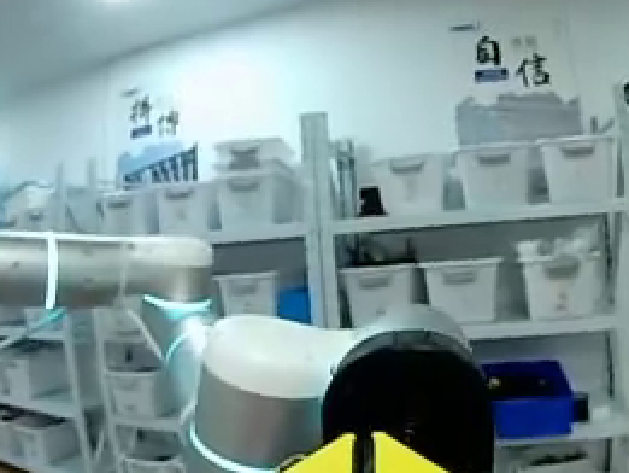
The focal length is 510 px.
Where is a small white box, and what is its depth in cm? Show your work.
Pixel: (492, 172)
Endpoints: (491, 145), (496, 205)
Apparent size = √((496 − 491)² + (205 − 145)²) = 60 px
Actual size ≈ 22.2 cm
Depth = focal length × actual size ÷ apparent size = 510 × 22.2 ÷ 60 = 188.7 cm
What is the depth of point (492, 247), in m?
2.17
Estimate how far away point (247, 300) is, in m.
2.05
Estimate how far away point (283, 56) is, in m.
2.53
